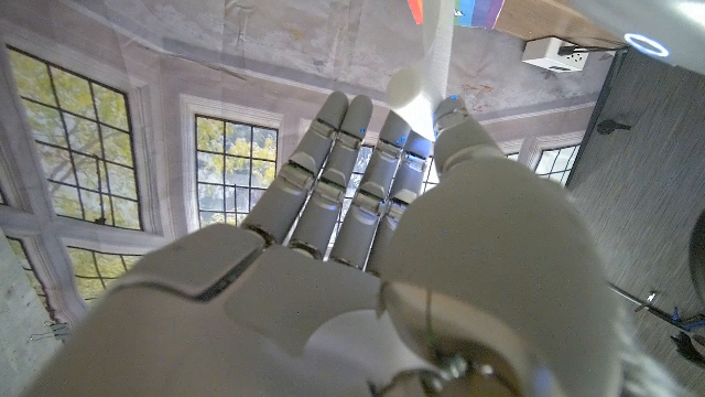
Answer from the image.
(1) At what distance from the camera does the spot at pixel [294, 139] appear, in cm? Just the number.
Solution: 55.6
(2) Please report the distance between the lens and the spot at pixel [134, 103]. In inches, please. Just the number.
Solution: 18.4
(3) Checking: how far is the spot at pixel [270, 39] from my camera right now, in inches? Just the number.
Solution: 19.1
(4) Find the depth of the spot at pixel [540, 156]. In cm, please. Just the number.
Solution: 80.4
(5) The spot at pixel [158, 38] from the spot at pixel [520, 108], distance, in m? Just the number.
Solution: 0.896
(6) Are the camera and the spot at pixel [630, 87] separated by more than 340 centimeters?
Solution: No
